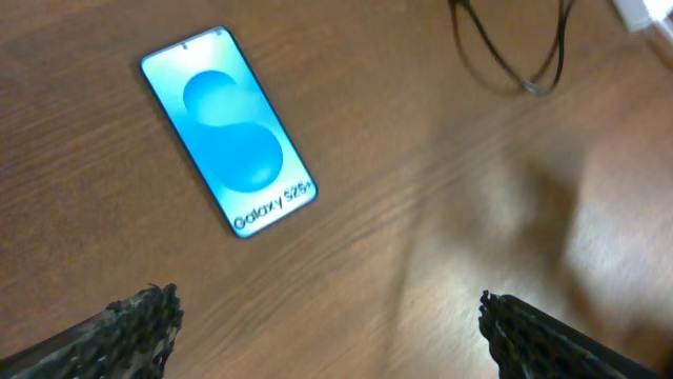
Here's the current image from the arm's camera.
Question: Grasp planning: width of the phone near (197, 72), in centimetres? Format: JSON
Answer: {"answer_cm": 7.4}

